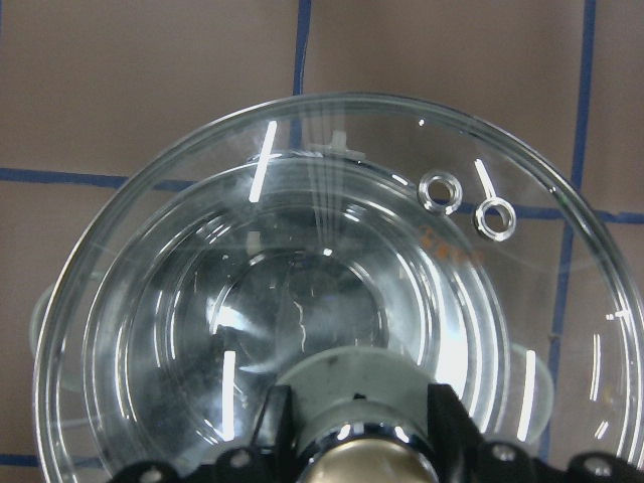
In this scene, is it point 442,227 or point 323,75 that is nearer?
point 442,227

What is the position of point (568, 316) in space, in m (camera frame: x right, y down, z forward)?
(0.196, 0.060, 0.376)

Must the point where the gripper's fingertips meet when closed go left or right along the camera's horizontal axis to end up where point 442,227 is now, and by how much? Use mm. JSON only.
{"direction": "right", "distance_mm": 50}

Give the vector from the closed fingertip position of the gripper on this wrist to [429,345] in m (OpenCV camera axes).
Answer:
(0.051, 0.004, 0.118)

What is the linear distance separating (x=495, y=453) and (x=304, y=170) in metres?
0.151

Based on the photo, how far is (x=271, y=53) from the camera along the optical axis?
0.382 meters

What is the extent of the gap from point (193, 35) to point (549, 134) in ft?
1.008

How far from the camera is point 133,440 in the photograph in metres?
0.213

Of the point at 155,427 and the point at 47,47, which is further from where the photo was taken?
the point at 47,47

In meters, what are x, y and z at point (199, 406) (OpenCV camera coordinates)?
(-0.065, 0.085, 0.243)

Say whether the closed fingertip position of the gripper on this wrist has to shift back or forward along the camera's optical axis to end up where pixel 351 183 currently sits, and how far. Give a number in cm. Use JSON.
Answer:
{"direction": "forward", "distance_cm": 7.5}

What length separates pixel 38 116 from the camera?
37.9 centimetres

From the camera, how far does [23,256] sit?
38.6 cm

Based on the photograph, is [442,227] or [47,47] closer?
[442,227]

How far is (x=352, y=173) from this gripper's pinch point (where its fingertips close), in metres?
0.114

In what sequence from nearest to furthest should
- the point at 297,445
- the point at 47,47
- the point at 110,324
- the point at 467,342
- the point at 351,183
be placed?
the point at 297,445 → the point at 110,324 → the point at 351,183 → the point at 467,342 → the point at 47,47

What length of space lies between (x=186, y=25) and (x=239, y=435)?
31.3 cm

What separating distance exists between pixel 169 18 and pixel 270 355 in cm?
28.3

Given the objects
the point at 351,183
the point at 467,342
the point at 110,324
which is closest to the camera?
the point at 110,324

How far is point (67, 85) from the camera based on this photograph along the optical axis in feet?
1.240

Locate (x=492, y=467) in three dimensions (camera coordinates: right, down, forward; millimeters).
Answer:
(38, 51, 105)

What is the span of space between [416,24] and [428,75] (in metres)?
0.043

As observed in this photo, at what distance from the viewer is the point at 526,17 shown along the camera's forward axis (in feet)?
1.277

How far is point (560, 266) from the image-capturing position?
365 mm

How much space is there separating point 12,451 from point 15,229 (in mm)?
189

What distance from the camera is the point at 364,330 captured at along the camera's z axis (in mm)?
288

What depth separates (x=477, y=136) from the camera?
20.0 centimetres
